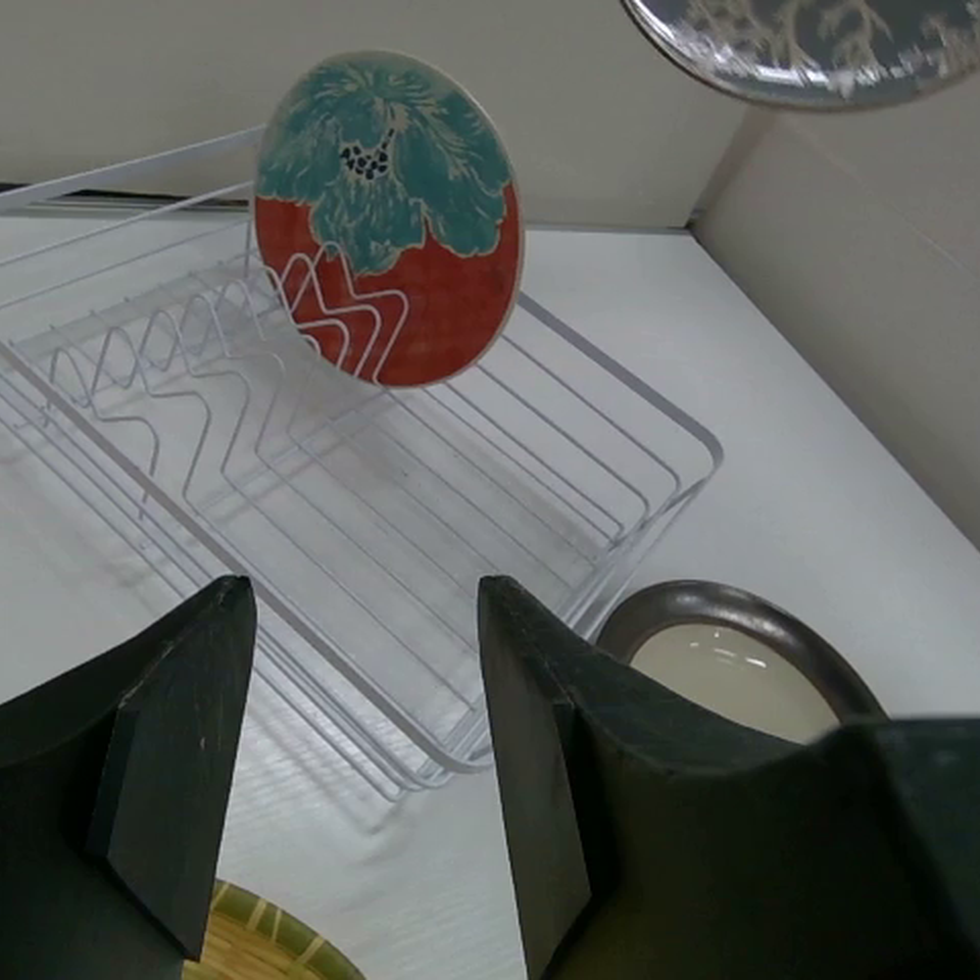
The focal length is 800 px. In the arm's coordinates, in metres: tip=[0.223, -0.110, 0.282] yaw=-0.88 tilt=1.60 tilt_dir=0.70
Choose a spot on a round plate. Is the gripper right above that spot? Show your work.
Round plate: pixel (384, 178)
Going straight down, the gripper lands at: (198, 936)
Error right in the image ≈ 0.036 m
Error up in the image ≈ 0.397 m
Image right, in the arm's axes = (cos(yaw), sin(yaw)) = (cos(-0.88), sin(-0.88)) = (0.637, -0.771)
Image up, in the arm's axes = (-sin(yaw), cos(yaw)) = (0.771, 0.637)
Move = error right × image right + error up × image up = 0.036 × (0.637, -0.771) + 0.397 × (0.771, 0.637) = (0.329, 0.225) m
Goal = tip + move = (0.223, -0.110) + (0.329, 0.225) = (0.552, 0.115) m
Length of the move = √(0.329² + 0.225²) = 0.399 m
Lined up (within 0.02 m)? 0.399 ≥ 0.02, so no
